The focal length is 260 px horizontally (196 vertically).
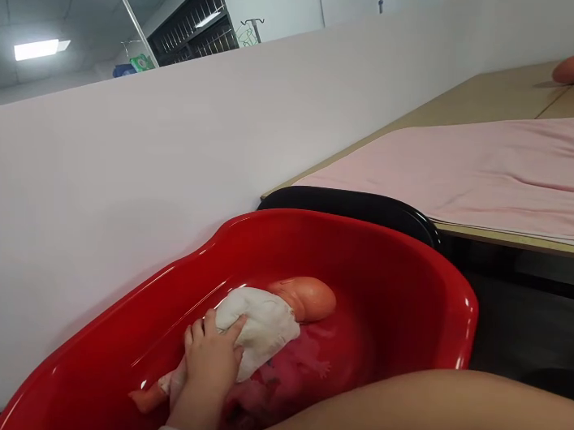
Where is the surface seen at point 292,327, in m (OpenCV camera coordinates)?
(0.002, 0.289, 0.553)

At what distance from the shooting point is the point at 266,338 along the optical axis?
0.52 meters

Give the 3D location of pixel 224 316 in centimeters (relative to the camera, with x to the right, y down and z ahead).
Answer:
(-11.5, 24.9, 48.5)

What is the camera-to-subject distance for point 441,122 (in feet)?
4.60

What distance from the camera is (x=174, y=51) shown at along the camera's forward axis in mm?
2780

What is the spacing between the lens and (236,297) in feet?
1.70

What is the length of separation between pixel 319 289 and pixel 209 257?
0.820 ft

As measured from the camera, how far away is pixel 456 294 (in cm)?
48.0

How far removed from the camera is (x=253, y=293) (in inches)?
21.01

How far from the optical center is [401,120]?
4.109ft

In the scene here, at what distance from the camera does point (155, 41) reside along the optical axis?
272.3 centimetres

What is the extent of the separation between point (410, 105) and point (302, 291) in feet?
3.67

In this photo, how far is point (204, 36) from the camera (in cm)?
243.9

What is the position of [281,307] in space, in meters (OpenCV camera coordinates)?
(-0.016, 0.239, 0.545)
